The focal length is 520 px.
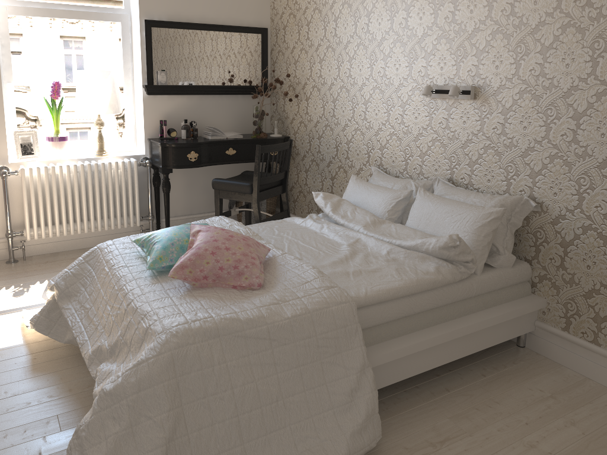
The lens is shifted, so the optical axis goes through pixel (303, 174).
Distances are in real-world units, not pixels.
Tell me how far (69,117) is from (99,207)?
0.78 metres

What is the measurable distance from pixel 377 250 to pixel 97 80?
8.37 ft

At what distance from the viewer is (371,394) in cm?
181

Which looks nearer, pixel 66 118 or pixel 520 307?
pixel 520 307

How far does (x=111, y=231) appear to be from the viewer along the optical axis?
13.5 ft

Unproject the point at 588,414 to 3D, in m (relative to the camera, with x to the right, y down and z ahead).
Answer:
(1.12, 0.94, 2.06)

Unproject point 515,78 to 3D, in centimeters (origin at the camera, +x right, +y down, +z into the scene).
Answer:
(102, -46, 252)

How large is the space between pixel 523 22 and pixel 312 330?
1.74 metres

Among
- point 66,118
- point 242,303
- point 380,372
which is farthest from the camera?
point 66,118

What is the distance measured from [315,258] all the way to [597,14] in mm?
1582

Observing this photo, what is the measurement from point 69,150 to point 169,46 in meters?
1.13

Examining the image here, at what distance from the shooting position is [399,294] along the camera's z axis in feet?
6.80

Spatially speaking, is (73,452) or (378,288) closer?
(73,452)

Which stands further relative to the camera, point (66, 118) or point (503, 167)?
point (66, 118)

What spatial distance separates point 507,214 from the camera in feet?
8.20

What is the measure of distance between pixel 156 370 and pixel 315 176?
2.70 metres

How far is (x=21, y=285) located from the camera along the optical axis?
328 cm

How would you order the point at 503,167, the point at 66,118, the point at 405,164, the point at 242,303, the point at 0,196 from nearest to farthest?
the point at 242,303, the point at 503,167, the point at 405,164, the point at 0,196, the point at 66,118

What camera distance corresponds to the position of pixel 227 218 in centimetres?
281

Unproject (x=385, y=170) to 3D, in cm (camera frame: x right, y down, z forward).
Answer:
(53, -3, 340)

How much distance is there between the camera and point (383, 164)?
341cm

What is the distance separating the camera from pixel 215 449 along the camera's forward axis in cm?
155

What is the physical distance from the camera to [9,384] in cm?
222
